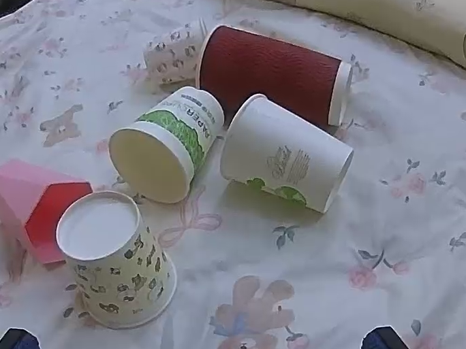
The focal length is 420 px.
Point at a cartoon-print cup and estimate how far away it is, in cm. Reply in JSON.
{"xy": [123, 272], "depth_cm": 23.6}
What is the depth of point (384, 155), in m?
0.313
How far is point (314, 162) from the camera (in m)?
0.266
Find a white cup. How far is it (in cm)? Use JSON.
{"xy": [161, 149], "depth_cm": 29.0}
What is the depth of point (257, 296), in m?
0.260
